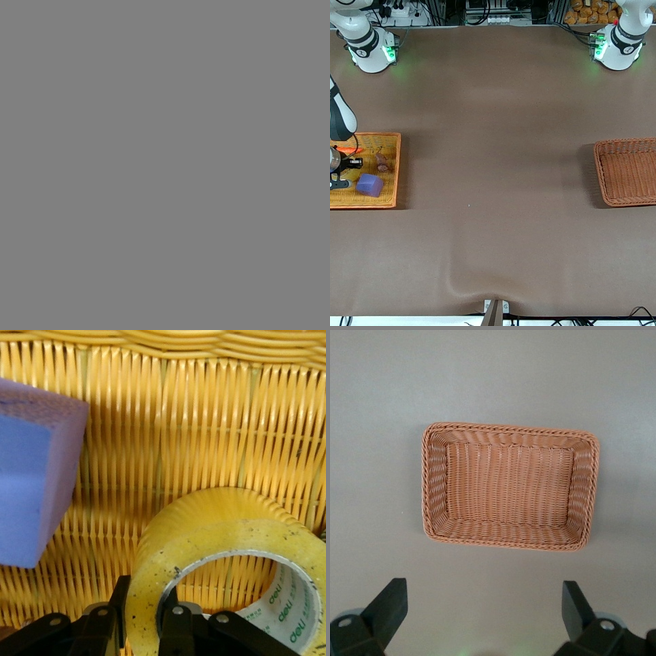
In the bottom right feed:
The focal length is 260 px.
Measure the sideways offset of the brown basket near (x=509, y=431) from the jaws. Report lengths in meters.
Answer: Right by 0.026 m
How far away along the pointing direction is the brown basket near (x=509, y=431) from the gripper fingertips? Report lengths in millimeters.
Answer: 358 mm
